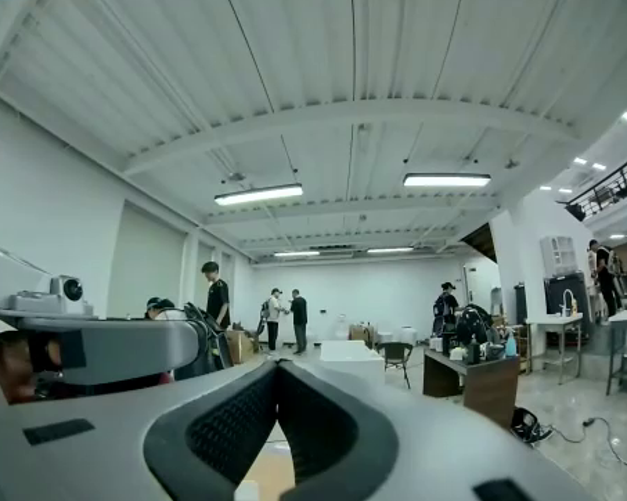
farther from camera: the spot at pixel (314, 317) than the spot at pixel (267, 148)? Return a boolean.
True

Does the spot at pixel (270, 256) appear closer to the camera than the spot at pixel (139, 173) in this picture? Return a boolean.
False

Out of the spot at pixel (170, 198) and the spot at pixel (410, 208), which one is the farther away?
The spot at pixel (410, 208)

